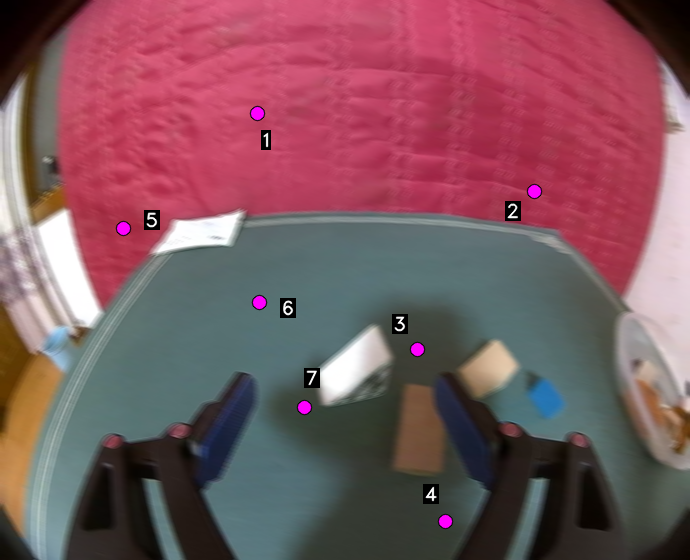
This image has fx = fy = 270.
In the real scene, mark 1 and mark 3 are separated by 41.6 centimeters, point to point.
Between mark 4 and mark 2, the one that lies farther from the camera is mark 2.
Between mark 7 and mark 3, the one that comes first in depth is mark 7.
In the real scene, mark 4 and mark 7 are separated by 12.1 centimeters, point to point.
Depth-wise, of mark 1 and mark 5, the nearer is mark 1.
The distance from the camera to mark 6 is 25.8 centimeters.
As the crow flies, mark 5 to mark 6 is 47.2 centimeters.
